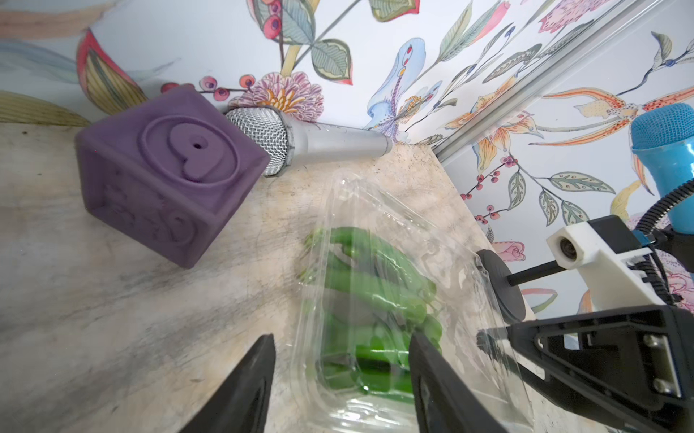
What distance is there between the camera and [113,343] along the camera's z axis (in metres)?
0.104

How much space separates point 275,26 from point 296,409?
204 mm

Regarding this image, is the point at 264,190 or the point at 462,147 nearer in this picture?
the point at 264,190

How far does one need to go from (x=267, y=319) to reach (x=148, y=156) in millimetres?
103

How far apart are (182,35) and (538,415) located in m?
0.481

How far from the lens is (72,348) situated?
0.097 m

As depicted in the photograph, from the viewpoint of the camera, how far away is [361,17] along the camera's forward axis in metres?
0.162

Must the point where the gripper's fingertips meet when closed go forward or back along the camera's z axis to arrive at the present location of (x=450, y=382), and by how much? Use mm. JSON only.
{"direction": "back", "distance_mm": 26}

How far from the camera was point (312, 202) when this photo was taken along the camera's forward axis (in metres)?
0.221

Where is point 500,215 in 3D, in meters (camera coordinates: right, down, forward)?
(0.345, 0.009, 0.537)

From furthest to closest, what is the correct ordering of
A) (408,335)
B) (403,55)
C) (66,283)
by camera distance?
(403,55) → (408,335) → (66,283)

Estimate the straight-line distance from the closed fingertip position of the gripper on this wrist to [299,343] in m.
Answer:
0.072

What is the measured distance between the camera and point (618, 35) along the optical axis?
0.393 metres

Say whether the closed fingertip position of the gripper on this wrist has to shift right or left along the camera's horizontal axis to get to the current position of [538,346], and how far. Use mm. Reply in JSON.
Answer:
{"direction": "right", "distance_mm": 125}

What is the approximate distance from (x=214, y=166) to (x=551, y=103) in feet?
1.951

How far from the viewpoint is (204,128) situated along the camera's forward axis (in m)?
0.120

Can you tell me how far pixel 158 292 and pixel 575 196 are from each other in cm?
63.0

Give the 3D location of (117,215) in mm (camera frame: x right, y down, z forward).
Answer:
(-107, 2, 115)

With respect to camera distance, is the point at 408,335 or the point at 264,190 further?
the point at 264,190

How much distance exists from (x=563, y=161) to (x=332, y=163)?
472 millimetres

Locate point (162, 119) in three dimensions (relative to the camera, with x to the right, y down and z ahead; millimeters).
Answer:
(-80, -38, 107)

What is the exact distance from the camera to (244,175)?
0.123 metres

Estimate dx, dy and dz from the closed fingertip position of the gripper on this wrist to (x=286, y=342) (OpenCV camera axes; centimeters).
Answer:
(-3.6, 2.6, 5.5)

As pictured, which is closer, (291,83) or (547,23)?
(291,83)

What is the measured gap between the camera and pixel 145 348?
0.110 metres

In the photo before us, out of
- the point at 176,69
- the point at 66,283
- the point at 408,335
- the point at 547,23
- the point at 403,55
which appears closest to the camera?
the point at 66,283

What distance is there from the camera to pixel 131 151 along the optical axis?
94 millimetres
